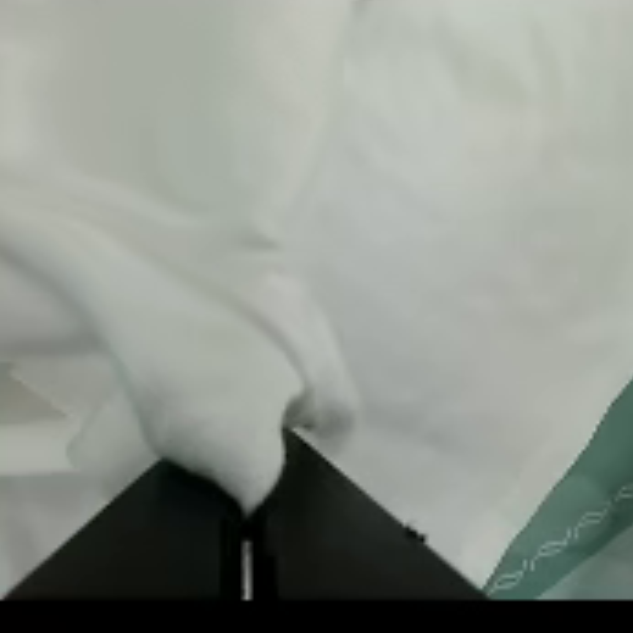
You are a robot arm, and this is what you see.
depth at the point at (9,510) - 10 in.
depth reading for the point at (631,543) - 19 in.
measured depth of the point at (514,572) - 17 in.
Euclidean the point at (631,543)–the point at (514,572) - 4 in.
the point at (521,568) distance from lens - 17 in.
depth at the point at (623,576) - 19 in.
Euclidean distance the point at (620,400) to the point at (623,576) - 4 in.
